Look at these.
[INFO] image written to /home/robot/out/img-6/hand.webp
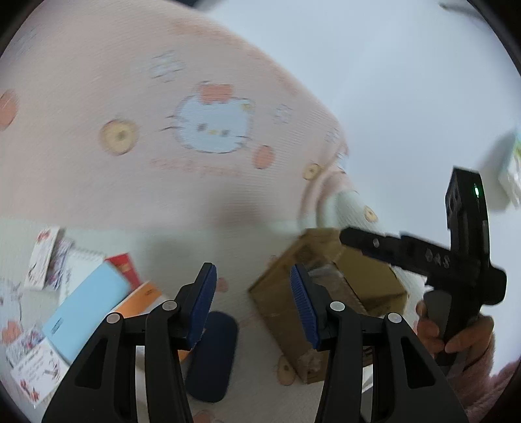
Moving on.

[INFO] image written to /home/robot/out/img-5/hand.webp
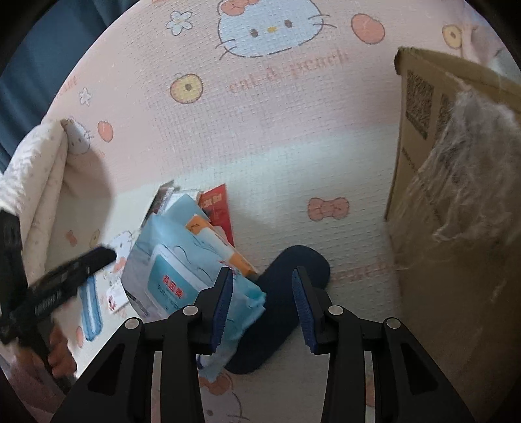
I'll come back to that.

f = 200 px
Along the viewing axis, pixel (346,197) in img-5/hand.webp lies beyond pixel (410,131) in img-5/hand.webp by 15.6 centimetres.
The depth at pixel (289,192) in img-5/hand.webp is 27.3 centimetres.
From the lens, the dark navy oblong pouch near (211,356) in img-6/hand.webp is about 22.0 centimetres away.
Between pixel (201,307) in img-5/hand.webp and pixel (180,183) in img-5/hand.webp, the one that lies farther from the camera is pixel (180,183) in img-5/hand.webp.
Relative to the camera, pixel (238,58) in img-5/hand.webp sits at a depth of 24.8 centimetres.
